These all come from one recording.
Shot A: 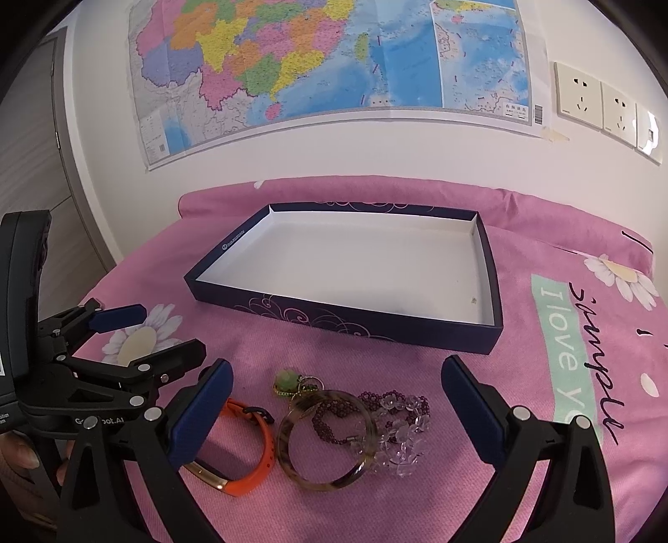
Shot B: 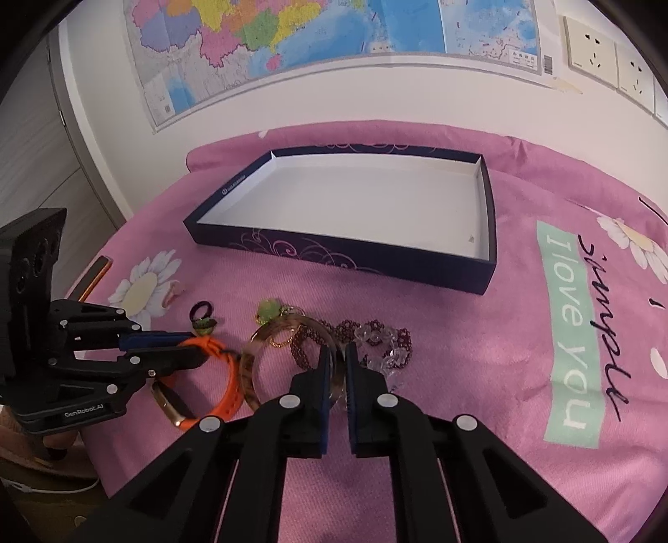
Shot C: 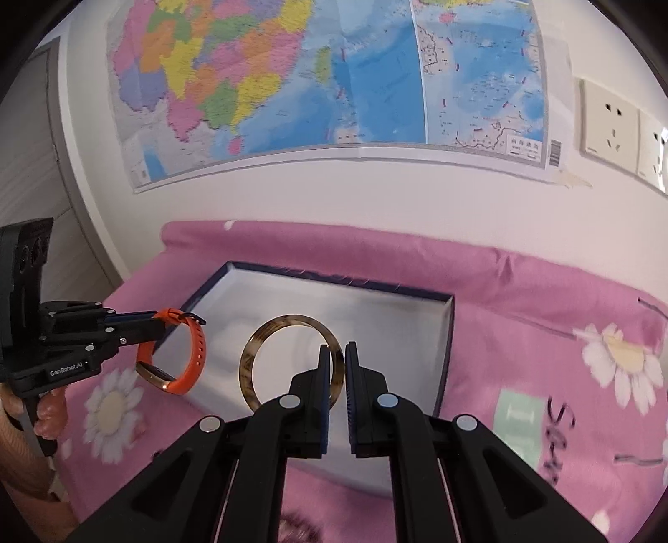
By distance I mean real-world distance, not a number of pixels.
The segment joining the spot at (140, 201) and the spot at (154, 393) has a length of 65 cm.
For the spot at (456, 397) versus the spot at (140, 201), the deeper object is the spot at (140, 201).
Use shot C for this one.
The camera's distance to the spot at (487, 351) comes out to 21 cm.
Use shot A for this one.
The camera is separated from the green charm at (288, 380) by 16 cm.
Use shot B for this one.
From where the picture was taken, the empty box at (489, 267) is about 14 cm away.
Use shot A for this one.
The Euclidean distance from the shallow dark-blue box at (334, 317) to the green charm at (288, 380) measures 6 cm.
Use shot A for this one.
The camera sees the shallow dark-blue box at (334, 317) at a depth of 19 cm.
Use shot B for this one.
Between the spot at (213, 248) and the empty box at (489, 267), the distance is 25 cm.
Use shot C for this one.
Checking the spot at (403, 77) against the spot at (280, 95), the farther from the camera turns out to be the spot at (280, 95).
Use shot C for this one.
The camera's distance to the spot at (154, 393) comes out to 22 cm.
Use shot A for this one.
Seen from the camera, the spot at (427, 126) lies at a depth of 30 cm.
